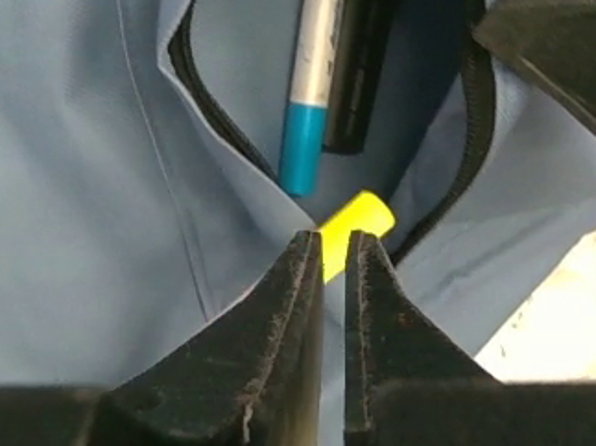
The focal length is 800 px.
Depth-wise, of the spot at pixel (170, 198) and the spot at pixel (558, 214), the nearer is the spot at pixel (170, 198).
As the crow flies, the spot at pixel (563, 98) to the spot at pixel (421, 306) is 148 mm.
From where the picture was taken, the spot at pixel (117, 45) is about 222 mm away.
In camera coordinates, the spot at pixel (421, 306) has a depth of 326 mm.
For the spot at pixel (563, 98) versus the spot at pixel (283, 137), the deeper object is the spot at pixel (283, 137).
The range from the camera to the spot at pixel (202, 0) is 244 mm.
The segment joining the spot at pixel (558, 214) and the spot at pixel (170, 198) has a length of 185 mm.
